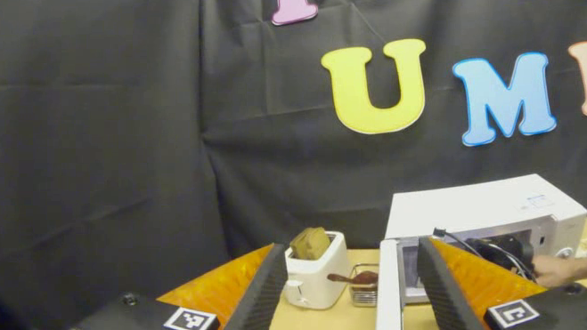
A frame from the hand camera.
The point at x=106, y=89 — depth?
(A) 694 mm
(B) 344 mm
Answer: (A) 694 mm
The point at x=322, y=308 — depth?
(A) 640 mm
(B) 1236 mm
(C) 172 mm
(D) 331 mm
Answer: (A) 640 mm
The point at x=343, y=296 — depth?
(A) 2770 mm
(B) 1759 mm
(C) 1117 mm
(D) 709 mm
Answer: (D) 709 mm
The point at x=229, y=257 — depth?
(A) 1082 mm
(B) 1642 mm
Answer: (A) 1082 mm
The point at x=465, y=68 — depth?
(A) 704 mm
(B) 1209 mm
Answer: (A) 704 mm
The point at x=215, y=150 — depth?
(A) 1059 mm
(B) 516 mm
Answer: (A) 1059 mm
